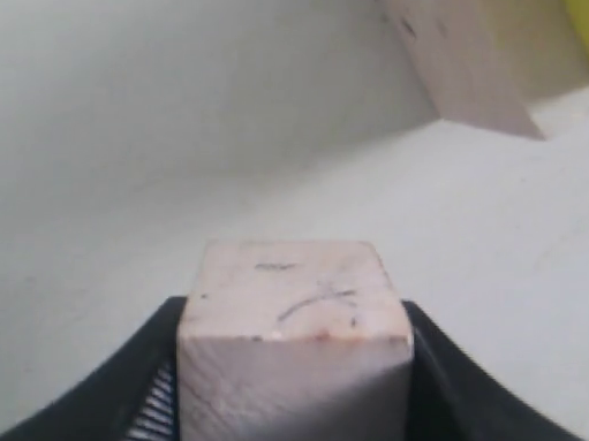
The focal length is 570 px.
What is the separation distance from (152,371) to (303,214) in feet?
0.374

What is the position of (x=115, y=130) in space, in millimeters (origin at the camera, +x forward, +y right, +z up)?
(188, -60, 30)

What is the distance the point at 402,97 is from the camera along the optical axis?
0.601 feet

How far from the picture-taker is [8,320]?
8.11 inches

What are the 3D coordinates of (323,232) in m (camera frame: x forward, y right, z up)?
(0.196, 0.010, -0.004)

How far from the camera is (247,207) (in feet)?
0.636

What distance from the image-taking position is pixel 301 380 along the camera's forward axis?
0.288 feet

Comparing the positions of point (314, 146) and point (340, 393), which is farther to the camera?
point (314, 146)

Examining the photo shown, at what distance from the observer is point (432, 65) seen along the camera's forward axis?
0.156 meters

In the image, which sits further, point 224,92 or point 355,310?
point 224,92

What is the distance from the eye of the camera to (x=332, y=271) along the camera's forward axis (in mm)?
115

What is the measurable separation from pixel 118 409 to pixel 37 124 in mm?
141

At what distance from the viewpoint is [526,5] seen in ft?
0.329

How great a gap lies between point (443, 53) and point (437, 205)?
66 millimetres

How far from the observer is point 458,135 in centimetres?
18.6

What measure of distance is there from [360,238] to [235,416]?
0.126 metres

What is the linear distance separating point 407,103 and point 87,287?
0.419 ft

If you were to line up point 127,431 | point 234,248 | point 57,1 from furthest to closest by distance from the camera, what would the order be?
point 57,1
point 234,248
point 127,431

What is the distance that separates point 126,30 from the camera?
0.179m

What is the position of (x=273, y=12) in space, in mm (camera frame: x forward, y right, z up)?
(177, -7, 66)

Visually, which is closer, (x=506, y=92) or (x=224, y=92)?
(x=506, y=92)

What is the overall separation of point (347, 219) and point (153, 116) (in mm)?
74

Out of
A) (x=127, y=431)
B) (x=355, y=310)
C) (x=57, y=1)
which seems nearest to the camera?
(x=127, y=431)
